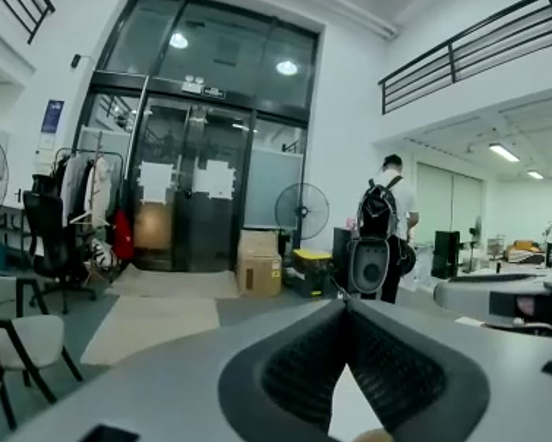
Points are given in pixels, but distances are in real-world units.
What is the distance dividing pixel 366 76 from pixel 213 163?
329.5 centimetres

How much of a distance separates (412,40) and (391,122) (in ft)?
5.89

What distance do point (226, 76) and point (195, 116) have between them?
87.1 cm

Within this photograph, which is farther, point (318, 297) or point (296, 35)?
point (296, 35)

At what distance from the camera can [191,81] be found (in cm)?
316.4

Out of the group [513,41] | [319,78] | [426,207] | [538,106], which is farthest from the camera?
[426,207]

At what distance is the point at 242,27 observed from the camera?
330.2cm

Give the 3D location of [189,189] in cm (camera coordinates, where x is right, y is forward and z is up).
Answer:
(-130.6, 339.2, 44.7)

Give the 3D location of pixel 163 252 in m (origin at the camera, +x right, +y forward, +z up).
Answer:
(-1.700, 3.394, -0.486)

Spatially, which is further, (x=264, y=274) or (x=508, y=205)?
(x=508, y=205)

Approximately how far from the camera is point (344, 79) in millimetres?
3462

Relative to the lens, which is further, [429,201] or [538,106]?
[429,201]

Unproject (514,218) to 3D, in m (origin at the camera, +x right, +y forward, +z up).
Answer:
(7.085, 4.270, -0.190)

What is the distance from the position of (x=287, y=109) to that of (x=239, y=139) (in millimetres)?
988

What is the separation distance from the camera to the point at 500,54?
1.31 m

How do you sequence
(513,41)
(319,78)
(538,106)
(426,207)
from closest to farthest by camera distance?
1. (513,41)
2. (538,106)
3. (319,78)
4. (426,207)

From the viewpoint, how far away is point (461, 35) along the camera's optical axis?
1717mm

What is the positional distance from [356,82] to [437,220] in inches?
149.13

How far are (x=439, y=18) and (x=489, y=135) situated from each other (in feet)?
7.55

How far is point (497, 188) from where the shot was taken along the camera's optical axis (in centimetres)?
463.8

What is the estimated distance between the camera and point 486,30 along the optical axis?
4.489ft

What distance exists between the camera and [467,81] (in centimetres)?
169.9

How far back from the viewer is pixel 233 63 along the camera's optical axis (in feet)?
11.04
